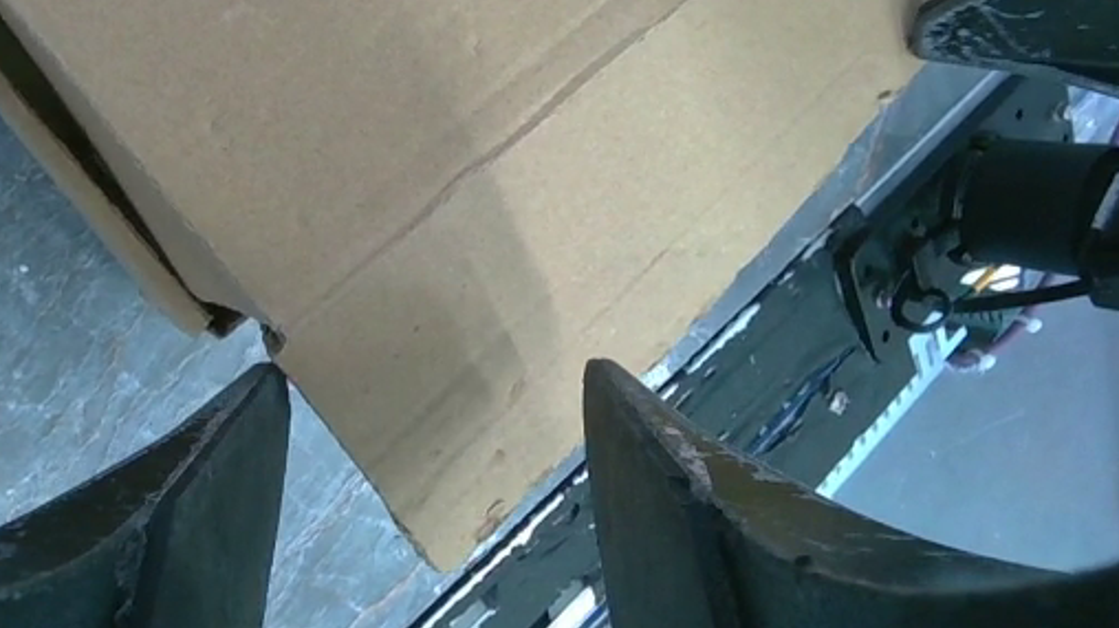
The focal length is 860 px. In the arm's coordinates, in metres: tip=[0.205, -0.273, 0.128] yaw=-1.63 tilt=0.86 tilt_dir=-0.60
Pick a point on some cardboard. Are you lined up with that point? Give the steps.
Cardboard: at (457, 51)
Where the gripper would land if it went straight down: (421, 374)
Gap right in the picture ≈ 0.008 m
Gap up in the picture ≈ 0.055 m
Picture right, in the arm's axes = (cos(yaw), sin(yaw)) = (cos(-1.63), sin(-1.63)) = (-0.059, -0.998)
Picture up, in the arm's axes = (-sin(yaw), cos(yaw)) = (0.998, -0.059)
Move = gap right × picture right + gap up × picture up = 0.008 × (-0.059, -0.998) + 0.055 × (0.998, -0.059) = (0.054, -0.011) m
New position = tip + move = (0.205, -0.273) + (0.054, -0.011) = (0.259, -0.284) m
Distance to move = √(0.054² + (-0.011)²) = 0.055 m
Lined up (within 0.02 m)? 0.055 ≥ 0.02, so no
